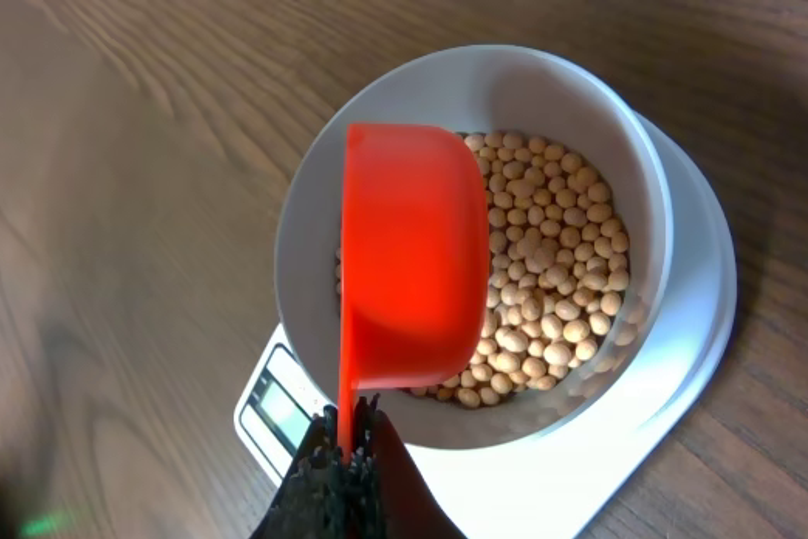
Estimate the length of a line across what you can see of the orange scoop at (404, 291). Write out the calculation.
Physical size ≈ 2.8 cm
Edges: (343, 290), (485, 293)
Size in the image = √((485 − 343)² + (293 − 290)²) = 142 px
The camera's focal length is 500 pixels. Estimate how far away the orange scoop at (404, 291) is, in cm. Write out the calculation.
Distance = focal length × physical size / size in the image = 500 × 2.8 / 142 = 9.9 cm
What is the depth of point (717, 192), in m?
0.178
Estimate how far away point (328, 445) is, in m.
0.082
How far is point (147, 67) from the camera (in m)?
0.400
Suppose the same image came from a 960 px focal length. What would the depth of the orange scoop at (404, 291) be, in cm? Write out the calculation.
Distance = focal length × physical size / size in the image = 960 × 2.8 / 142 = 18.9 cm
